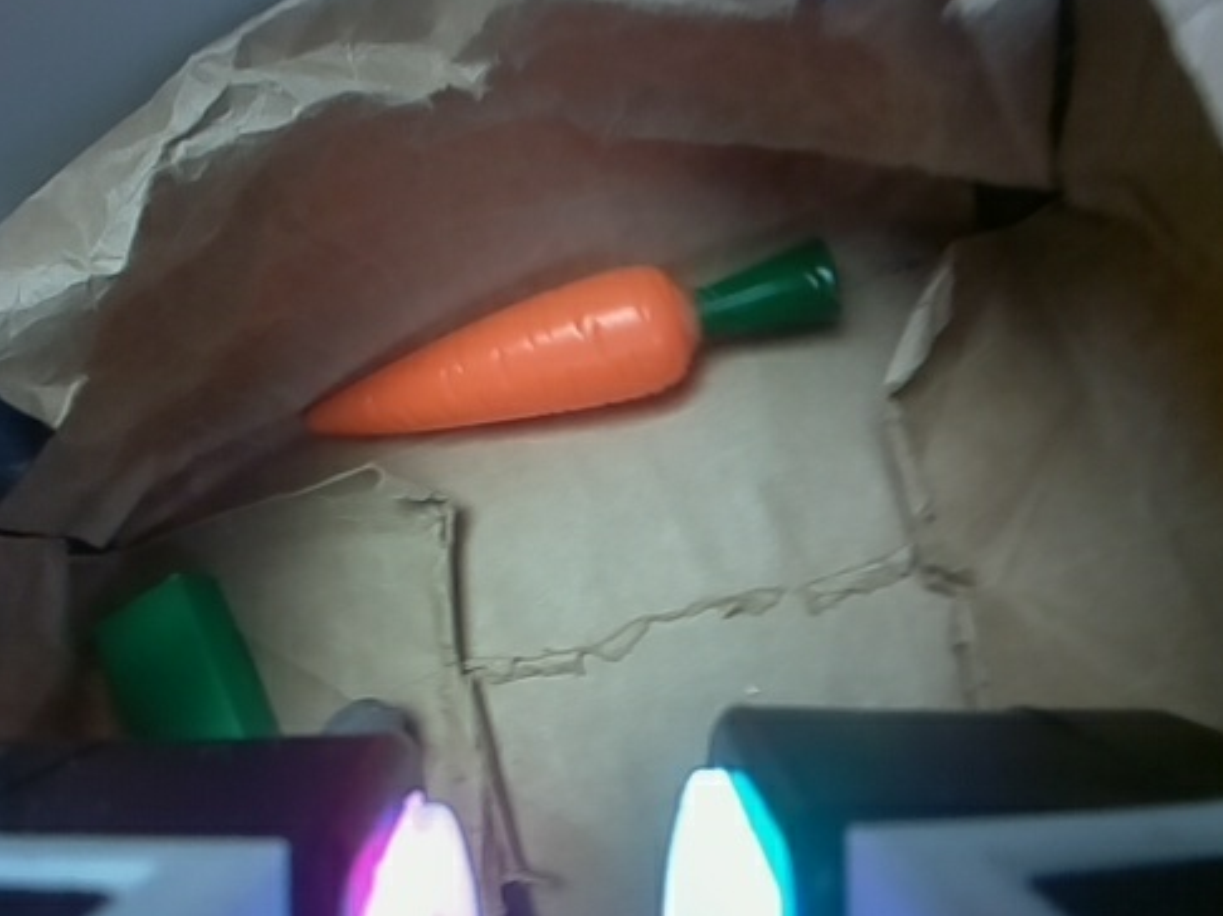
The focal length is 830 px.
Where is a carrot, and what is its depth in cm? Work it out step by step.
Position in the image: (575, 348)
Opposite edges: (336, 394), (839, 293)
Apparent size = sqrt((839 - 336)**2 + (394 - 293)**2) = 513 px
Actual size ~ 12.3 cm
Depth = focal length * actual size / apparent size = 830 * 12.3 / 513 = 19.9 cm
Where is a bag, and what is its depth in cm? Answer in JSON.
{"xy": [225, 129], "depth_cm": 14.0}
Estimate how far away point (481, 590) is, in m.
0.200
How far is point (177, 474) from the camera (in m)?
0.212
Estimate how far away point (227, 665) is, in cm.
20.3
